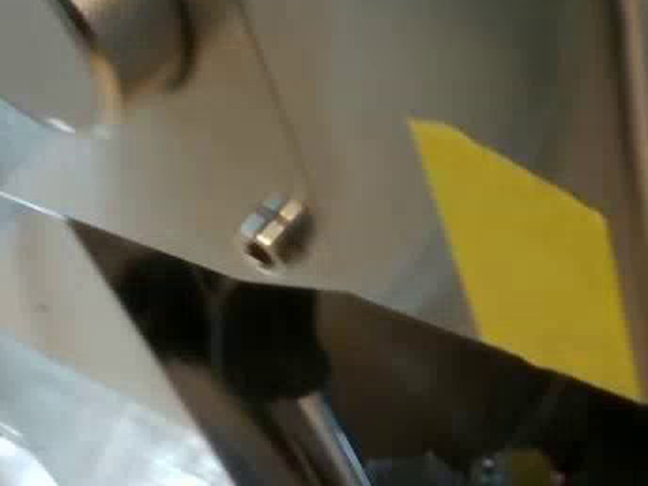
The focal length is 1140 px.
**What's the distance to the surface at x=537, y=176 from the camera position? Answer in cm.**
About 12.6 cm

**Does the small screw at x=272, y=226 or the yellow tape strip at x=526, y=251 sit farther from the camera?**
The small screw

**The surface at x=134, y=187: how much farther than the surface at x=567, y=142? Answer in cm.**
About 7.4 cm

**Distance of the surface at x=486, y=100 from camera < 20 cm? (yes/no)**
Yes

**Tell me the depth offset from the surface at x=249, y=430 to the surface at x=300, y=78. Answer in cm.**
About -11.6 cm

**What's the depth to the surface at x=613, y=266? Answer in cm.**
About 12.7 cm

